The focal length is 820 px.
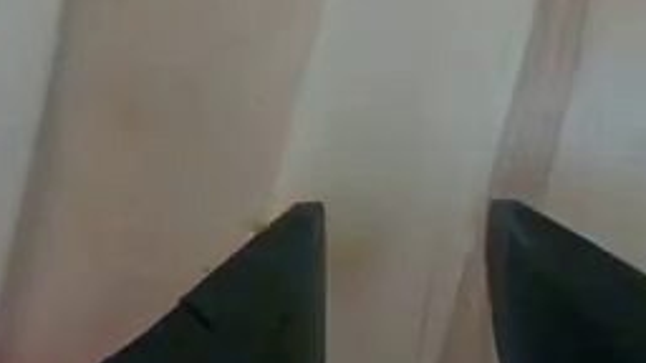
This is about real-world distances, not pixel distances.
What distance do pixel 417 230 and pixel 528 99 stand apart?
0.037 metres

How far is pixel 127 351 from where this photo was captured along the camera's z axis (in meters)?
0.068

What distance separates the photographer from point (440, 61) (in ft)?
0.573

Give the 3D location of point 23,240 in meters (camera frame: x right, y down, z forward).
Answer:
(-0.065, 0.012, 0.180)

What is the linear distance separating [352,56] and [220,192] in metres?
0.041

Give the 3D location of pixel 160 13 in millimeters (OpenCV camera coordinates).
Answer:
(-35, -37, 176)

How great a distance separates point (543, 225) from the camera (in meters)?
0.108

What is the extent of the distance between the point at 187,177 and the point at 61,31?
0.139 ft

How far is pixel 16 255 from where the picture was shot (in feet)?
0.592

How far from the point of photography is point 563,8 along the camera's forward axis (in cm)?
17.3

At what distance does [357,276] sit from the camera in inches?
7.03

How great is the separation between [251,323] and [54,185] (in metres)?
0.119

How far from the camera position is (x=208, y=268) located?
17.9 cm

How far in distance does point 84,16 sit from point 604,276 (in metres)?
0.132

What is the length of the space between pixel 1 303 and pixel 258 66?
76 mm

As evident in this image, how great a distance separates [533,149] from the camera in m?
0.175

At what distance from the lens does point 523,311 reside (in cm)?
9.6

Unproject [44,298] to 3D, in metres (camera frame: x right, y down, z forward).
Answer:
(-0.060, 0.025, 0.181)
